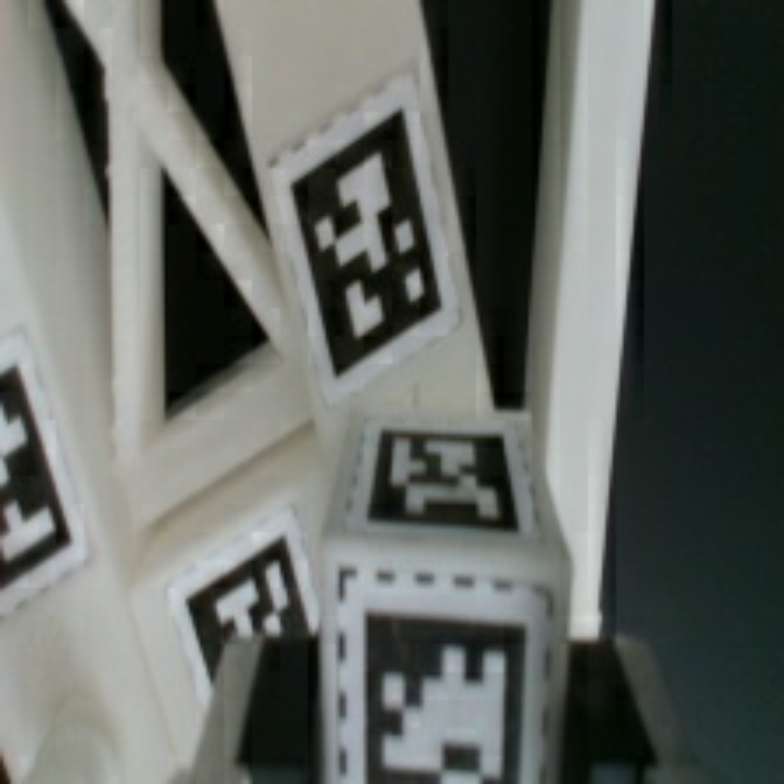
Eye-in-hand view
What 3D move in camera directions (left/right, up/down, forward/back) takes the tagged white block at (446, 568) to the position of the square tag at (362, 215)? 12 mm left, 29 mm up, 32 mm forward
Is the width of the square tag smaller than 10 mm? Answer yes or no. No
